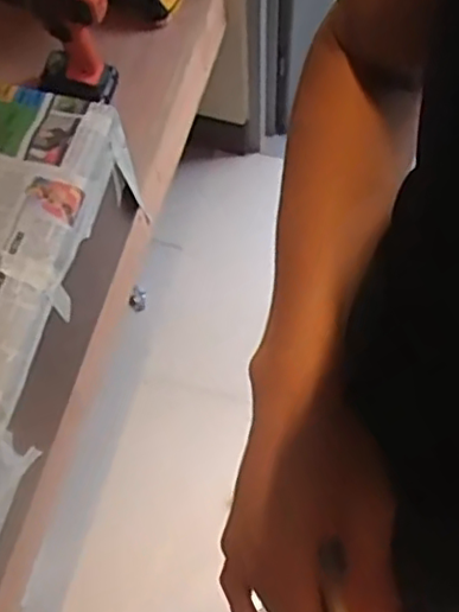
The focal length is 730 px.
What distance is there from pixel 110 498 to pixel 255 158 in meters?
0.808

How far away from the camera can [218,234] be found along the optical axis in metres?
1.620

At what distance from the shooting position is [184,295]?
61.92 inches

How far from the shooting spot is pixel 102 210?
2.822ft

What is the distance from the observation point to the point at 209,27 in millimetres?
1179

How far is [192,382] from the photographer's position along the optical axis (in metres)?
1.567

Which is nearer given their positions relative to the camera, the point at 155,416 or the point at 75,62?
the point at 75,62

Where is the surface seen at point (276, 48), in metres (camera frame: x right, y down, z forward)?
(0.084, -0.459, 1.354)

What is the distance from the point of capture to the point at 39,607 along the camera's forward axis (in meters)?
1.234

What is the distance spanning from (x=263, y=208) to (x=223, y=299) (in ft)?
0.802

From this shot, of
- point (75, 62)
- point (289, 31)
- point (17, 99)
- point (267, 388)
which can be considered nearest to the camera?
point (267, 388)

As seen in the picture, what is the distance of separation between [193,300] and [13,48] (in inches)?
24.45

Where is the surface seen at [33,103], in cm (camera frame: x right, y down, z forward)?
(-21.5, -22.1, 82.0)

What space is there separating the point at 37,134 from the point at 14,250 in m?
0.134

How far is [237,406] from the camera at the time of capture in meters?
1.614

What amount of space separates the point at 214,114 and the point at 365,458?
120.7 centimetres

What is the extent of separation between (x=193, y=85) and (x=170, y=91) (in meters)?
0.074

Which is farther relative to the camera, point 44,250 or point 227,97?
point 227,97

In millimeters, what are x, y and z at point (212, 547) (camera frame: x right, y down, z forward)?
(-34, 491, 1459)

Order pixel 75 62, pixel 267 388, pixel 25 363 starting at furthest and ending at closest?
pixel 75 62, pixel 25 363, pixel 267 388

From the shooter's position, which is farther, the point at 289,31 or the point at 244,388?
the point at 244,388

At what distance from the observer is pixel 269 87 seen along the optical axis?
1451 mm

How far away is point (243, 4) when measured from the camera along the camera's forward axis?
1.184m
